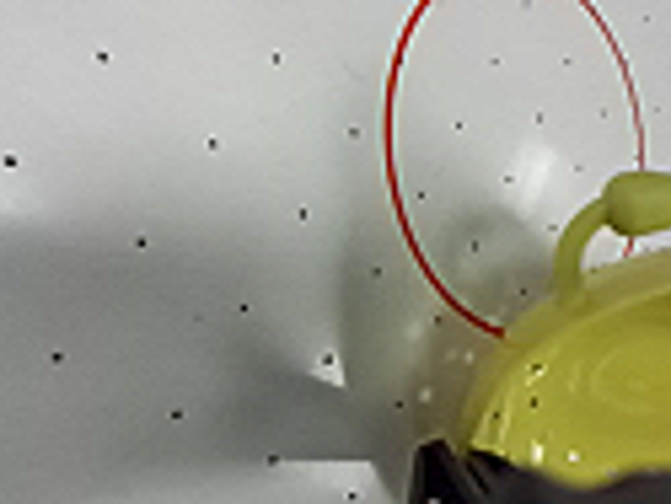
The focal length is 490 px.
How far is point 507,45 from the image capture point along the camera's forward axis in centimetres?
15.2

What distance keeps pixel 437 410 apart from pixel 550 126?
10.2 cm

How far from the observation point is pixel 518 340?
118 millimetres

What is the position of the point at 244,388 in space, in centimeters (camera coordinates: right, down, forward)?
(-2.1, 3.1, 11.2)

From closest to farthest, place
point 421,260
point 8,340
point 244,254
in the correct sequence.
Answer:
point 8,340, point 244,254, point 421,260

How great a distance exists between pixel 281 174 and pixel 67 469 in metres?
0.074

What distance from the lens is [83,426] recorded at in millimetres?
97

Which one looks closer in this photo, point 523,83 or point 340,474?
point 340,474

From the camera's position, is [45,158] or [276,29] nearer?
[45,158]

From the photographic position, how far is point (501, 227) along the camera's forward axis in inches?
5.97

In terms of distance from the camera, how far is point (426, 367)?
0.137 meters

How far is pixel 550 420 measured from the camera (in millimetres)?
153

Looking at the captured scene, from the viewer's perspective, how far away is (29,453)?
9.3cm

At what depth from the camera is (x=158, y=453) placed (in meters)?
0.104

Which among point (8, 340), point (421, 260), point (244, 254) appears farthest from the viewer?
point (421, 260)

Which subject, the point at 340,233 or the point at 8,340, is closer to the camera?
the point at 8,340

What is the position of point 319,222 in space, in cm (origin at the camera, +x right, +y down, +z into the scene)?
(-0.4, -0.7, 12.1)

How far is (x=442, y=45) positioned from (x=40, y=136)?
10.5cm

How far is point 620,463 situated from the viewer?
16.0 centimetres

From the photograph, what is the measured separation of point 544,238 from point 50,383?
0.144 m

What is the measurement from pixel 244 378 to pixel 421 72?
95 mm

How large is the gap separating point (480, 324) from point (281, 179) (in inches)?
2.99

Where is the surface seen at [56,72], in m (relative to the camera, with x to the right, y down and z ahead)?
(-0.053, -0.034, 0.096)
